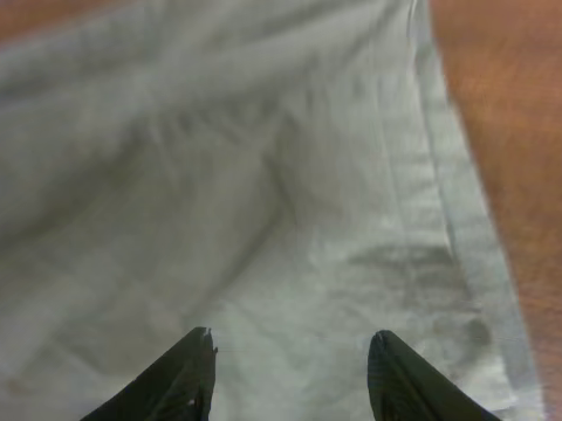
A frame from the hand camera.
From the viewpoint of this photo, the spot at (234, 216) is 19.6 cm away.
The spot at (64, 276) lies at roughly 21.4 cm from the camera.
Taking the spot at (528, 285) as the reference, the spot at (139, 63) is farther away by 6.5 cm.
